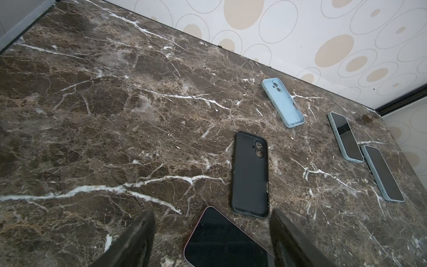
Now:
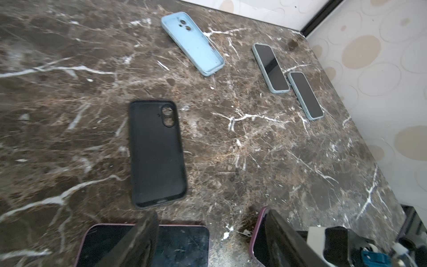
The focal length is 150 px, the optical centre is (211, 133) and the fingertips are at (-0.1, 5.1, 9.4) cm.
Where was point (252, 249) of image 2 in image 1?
out of view
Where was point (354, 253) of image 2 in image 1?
out of view
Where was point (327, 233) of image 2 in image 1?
out of view
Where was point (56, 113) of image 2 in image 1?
[197, 125]
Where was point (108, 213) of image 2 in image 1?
[214, 204]
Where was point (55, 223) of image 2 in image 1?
[186, 195]
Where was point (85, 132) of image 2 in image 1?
[209, 142]
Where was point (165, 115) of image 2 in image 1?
[256, 148]
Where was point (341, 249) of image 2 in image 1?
out of view
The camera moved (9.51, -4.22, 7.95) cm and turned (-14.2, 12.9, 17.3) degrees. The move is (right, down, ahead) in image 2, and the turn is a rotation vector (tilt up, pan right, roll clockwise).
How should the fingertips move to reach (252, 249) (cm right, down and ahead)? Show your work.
Match in image 1: out of view, so can't triangulate
Depth ≈ 21.5 cm
Right of the camera ≈ 5.9 cm
Down from the camera ≈ 15.7 cm
Offset = (right, down, depth) − fingertips = (5.9, 15.7, 21.5) − (-0.1, 5.1, 9.4) = (6.0, 10.6, 12.1) cm
Would closing now pinch that exact spot? no
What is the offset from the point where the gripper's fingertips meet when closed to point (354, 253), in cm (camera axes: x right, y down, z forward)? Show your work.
Match in image 1: out of view, so can't triangulate
Depth ≈ 14.4 cm
Right of the camera ≈ 13.8 cm
Down from the camera ≈ 10.8 cm
Offset = (right, down, depth) − fingertips = (13.8, 10.8, 14.4) − (-0.1, 5.1, 9.4) = (13.9, 5.7, 5.0) cm
Would closing now pinch that exact spot? no
